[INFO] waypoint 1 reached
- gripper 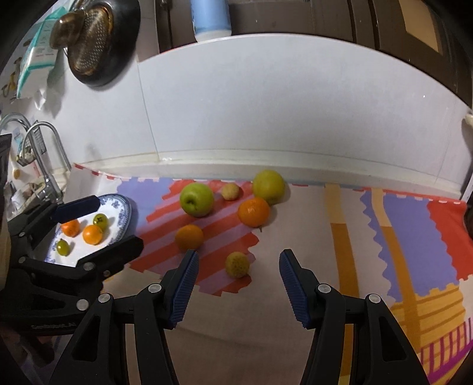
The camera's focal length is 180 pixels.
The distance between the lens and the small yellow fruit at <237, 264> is 174 millimeters.
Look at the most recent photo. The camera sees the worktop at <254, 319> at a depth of 145 millimeters.
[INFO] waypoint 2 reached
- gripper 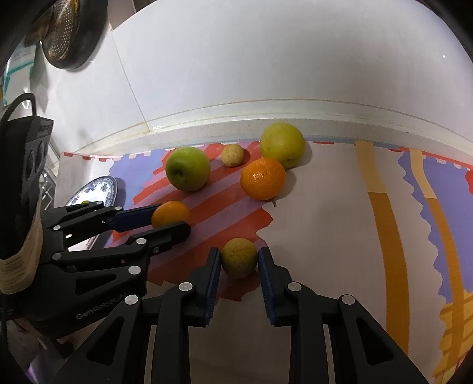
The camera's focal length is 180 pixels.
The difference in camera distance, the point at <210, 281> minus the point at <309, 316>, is 29 millimeters.
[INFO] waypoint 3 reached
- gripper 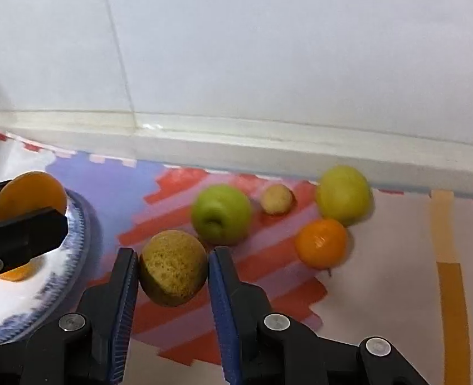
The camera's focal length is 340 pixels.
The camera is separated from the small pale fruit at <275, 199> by 297 millimeters.
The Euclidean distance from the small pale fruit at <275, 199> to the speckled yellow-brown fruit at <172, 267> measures 192 millimeters.
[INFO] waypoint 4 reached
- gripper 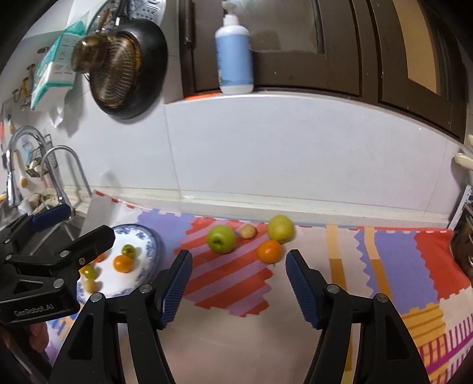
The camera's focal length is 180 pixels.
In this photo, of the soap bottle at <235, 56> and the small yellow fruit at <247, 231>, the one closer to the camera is the soap bottle.
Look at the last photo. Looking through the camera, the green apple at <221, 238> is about 288 millimeters away.
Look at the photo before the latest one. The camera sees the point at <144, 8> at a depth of 264 millimeters.
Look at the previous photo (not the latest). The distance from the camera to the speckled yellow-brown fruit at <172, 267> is 114 millimeters.
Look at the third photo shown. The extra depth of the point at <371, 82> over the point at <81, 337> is 192 millimeters.
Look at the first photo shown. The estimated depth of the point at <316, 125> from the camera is 233 millimeters.
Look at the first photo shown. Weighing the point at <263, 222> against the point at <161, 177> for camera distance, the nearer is the point at <263, 222>.
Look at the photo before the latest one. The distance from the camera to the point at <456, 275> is 239 millimeters.
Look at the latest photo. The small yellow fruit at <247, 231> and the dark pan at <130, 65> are 372 millimeters apart.
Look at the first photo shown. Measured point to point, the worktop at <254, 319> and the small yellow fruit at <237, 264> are 59 millimeters apart.
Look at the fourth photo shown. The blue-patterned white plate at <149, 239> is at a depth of 324 millimeters.
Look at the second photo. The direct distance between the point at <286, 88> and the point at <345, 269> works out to 195 millimeters.
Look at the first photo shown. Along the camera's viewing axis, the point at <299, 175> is 275 millimeters out.
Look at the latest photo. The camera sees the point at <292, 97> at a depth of 236 millimeters.
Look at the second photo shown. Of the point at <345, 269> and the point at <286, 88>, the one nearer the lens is the point at <345, 269>.
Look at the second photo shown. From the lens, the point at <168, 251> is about 152 millimeters away.
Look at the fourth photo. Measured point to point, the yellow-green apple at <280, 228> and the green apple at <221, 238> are 99 millimeters apart.
